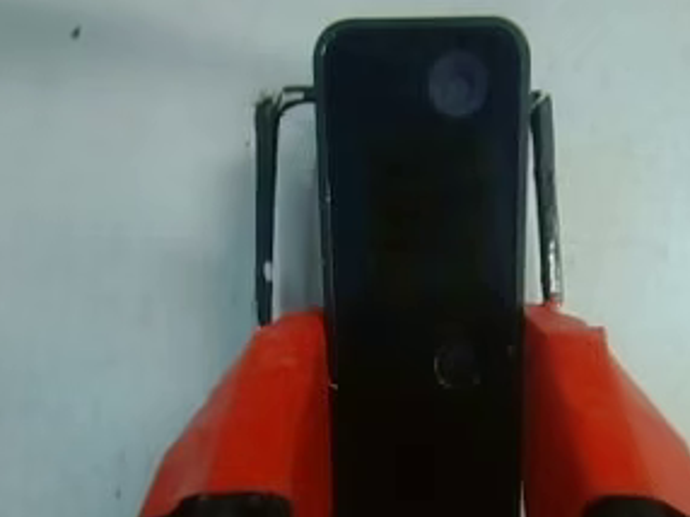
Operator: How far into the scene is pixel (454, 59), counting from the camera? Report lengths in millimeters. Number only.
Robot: 103
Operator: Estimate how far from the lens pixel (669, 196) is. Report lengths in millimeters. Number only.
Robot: 139
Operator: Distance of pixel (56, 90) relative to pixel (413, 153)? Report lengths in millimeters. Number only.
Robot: 81
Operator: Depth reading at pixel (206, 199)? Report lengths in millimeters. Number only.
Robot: 144
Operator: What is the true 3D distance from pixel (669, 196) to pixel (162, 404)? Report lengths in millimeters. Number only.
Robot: 104
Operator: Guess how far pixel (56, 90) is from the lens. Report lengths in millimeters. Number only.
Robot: 152
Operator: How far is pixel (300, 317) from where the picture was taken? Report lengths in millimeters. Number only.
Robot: 112
